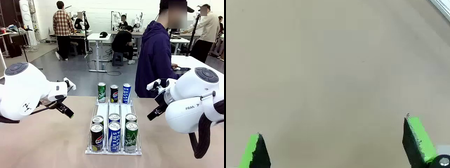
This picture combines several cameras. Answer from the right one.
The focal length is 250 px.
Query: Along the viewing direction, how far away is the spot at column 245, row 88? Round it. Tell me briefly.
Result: Looks like 26 centimetres.
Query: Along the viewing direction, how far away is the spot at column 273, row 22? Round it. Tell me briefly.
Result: Looks like 25 centimetres.
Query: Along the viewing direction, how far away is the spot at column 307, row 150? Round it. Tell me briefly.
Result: Looks like 25 centimetres.
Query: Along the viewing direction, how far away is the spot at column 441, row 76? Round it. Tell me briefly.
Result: Looks like 24 centimetres.
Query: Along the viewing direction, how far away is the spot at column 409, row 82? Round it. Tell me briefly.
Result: Looks like 24 centimetres.
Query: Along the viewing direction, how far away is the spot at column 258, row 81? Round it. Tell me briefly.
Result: Looks like 26 centimetres.
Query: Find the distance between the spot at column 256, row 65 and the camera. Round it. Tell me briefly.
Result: That's 26 centimetres.
